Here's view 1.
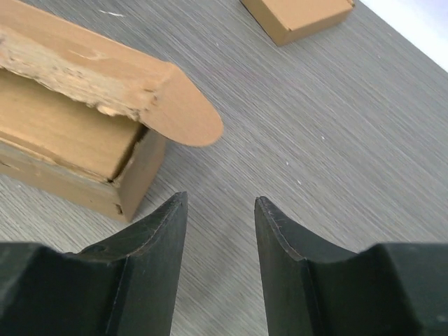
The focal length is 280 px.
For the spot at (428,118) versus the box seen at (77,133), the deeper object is the spot at (428,118).
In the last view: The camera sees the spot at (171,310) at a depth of 4.3 inches.
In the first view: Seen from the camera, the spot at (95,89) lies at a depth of 4.6 inches.
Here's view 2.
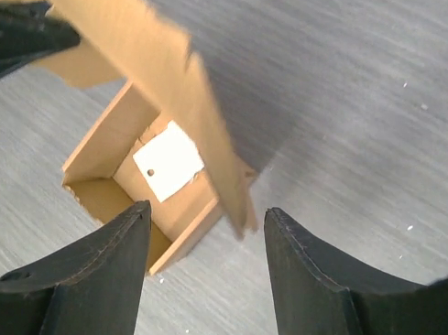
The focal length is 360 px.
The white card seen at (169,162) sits 12.8 inches from the camera.
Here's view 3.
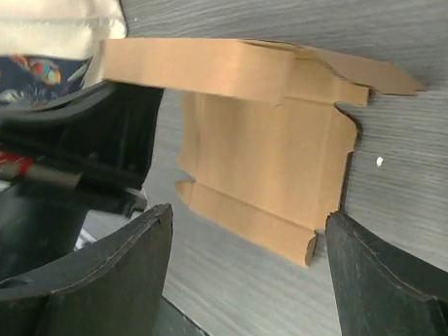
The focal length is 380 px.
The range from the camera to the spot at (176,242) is 15.1 inches.
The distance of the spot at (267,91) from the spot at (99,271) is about 4.3 inches.
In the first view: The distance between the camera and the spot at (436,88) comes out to 15.2 inches.
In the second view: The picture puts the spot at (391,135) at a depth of 10.8 inches.
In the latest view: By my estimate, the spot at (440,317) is 2.2 inches from the camera.
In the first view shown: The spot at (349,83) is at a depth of 13.4 inches.
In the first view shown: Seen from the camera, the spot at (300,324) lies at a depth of 2.7 inches.
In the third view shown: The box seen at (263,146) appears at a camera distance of 10.7 inches.
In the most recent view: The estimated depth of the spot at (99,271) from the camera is 3.4 inches.
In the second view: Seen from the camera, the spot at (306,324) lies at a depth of 3.3 inches.
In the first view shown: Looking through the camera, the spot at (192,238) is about 8.5 inches away.
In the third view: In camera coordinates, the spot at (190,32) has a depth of 13.0 inches.
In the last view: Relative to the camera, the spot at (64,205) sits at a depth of 8.3 inches.
